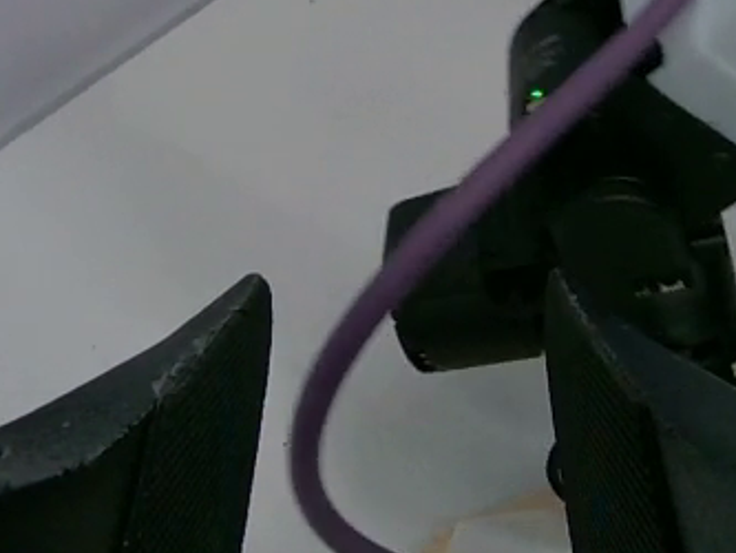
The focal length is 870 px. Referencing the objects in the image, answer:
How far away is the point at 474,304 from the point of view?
306 mm

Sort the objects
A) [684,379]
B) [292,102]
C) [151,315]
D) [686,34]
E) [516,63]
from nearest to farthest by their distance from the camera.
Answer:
[684,379] < [686,34] < [516,63] < [151,315] < [292,102]

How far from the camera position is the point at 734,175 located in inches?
9.05

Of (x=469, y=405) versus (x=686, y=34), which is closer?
(x=686, y=34)

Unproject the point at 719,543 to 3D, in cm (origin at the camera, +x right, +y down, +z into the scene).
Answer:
(2.7, 2.0, 6.6)

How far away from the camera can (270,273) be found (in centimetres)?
54.0

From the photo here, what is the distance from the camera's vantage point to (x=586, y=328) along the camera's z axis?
0.388ft

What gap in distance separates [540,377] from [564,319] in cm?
34.2

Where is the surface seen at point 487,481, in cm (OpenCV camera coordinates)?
(5.9, 10.0, 43.9)

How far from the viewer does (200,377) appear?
0.103 m

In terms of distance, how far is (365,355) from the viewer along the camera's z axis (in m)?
0.494

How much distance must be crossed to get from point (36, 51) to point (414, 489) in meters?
0.458

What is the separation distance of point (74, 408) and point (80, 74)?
0.668 m

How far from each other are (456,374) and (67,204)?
0.307 meters

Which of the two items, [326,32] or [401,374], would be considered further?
[326,32]

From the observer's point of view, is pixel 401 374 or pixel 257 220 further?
pixel 257 220

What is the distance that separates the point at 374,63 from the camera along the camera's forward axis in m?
0.636

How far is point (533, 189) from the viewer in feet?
0.817

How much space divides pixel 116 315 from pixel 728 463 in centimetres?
50.5

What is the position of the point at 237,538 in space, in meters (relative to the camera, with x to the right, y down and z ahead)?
(-0.018, 0.036, 0.126)

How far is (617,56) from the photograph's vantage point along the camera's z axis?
21.0 centimetres

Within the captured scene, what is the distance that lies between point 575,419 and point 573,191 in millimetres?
130

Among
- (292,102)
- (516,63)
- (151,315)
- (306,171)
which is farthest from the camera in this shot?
(292,102)
